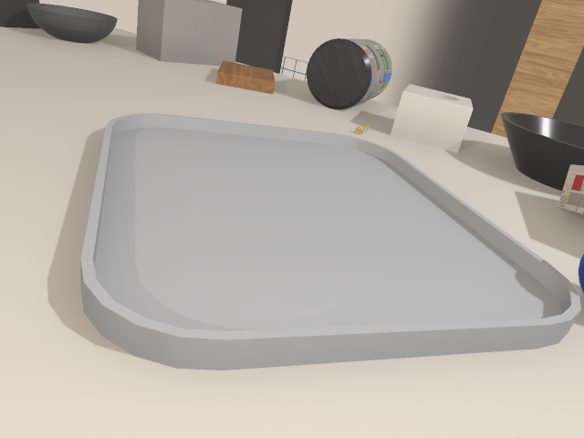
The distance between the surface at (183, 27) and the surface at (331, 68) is 210 mm.
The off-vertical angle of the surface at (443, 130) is 0°.
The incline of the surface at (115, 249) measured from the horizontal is 0°.
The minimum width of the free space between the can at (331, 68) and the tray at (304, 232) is 142 mm.
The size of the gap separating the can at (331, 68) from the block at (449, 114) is 36 mm.
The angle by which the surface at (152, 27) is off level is 90°.
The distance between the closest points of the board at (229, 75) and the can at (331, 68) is 36 mm.
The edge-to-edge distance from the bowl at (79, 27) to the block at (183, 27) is 25 mm.
